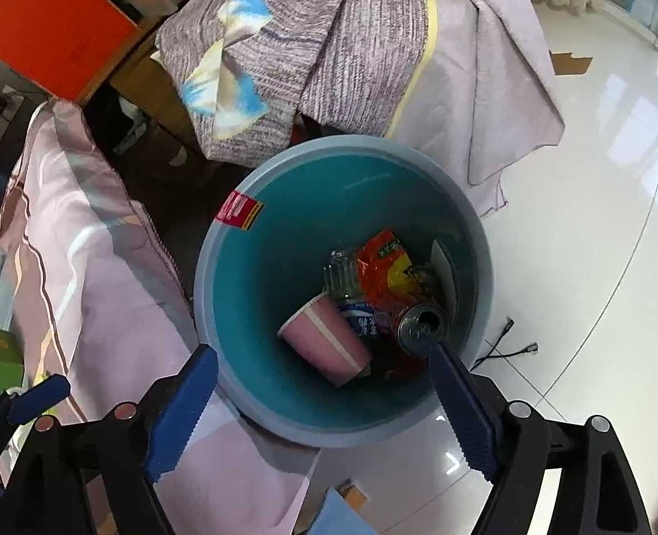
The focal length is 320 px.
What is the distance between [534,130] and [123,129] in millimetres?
757

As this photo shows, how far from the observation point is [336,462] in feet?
1.90

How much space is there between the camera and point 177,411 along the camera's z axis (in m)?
0.08

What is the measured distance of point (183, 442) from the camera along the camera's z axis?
3.02 inches

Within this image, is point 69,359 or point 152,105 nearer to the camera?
point 69,359

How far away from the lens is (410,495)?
1.677 ft

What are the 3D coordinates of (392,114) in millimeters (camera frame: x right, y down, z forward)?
(62, -148, 276)

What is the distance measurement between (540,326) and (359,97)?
54.5 centimetres

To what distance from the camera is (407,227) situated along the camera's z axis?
0.34 metres

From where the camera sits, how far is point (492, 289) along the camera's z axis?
17.5 cm

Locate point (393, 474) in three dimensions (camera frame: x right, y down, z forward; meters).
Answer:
(0.133, 0.425, 0.536)

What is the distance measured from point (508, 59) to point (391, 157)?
25.1cm

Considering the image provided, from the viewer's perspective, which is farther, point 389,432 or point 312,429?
point 312,429

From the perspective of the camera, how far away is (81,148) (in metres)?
0.32

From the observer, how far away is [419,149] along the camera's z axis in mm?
342

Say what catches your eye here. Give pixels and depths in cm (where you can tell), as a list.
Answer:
- teal bin [245,294]: 30.6 cm
- pink paper cup [326,338]: 30.4 cm
- clear plastic bottle [351,294]
- drink can [421,326]: 28.6 cm

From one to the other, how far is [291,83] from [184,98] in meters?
0.15

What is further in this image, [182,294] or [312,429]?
[182,294]
